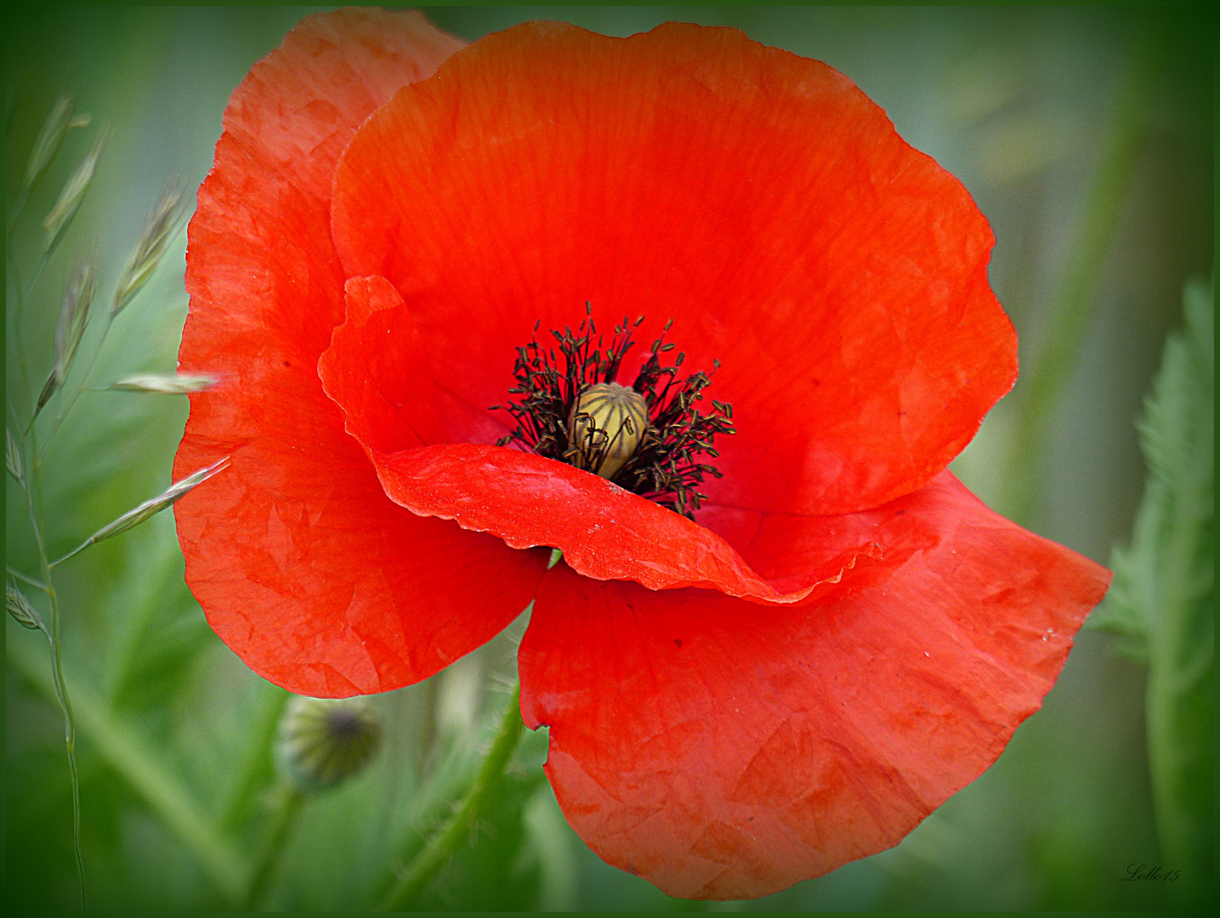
If I'm looking through this camera, how far away is the poppy petal seen at 693,247?
A. 82.7cm
B. 21.1cm
C. 10.7cm
D. 41.8cm
C

How far do you reckon the spot at pixel 931,693 is from the poppy petal seen at 693,247?
A. 3.7cm
B. 7.9cm
A

distance from the spot at pixel 1042,566 to the spot at pixel 678,669?
A. 5.3cm
B. 2.7cm
B

Camera distance of the spot at pixel 927,295?
A. 4.0cm
B. 2.5cm
C. 10.1cm
D. 6.3cm
C

The spot at pixel 931,693 is how far from the camera?
A. 9.1cm
B. 15.0cm
A

